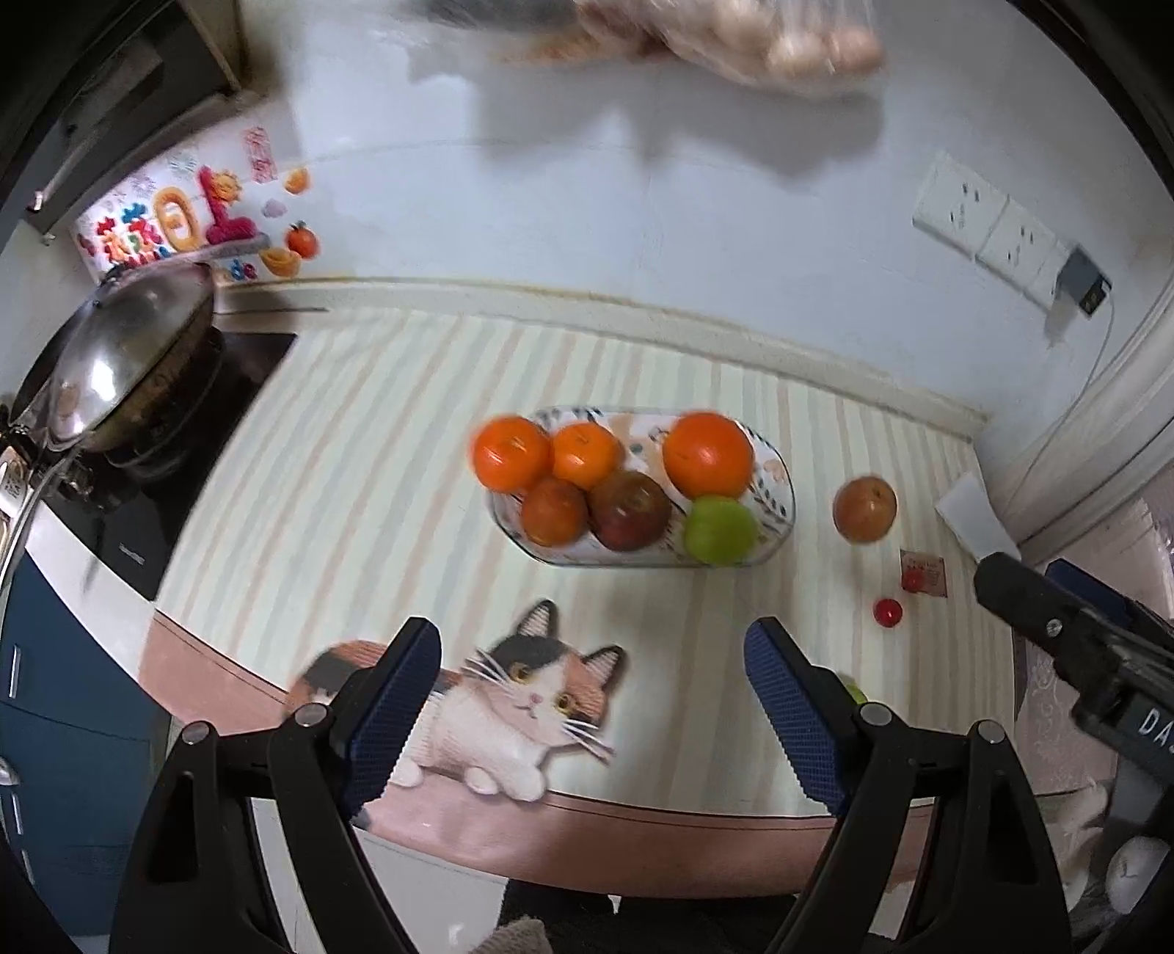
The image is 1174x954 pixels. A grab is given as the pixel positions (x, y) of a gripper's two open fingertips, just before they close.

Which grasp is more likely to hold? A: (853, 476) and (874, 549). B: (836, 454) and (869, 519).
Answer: A

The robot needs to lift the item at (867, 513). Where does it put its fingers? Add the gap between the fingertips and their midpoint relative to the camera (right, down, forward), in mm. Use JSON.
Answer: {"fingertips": [[839, 478], [889, 545]], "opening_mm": 86, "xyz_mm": [271, 14, 386]}

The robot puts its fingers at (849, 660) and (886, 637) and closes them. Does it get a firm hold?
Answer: No

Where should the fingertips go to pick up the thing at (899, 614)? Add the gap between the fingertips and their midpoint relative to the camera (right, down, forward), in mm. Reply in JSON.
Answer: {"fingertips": [[875, 591], [892, 638]], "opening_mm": 51, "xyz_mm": [286, 114, 361]}

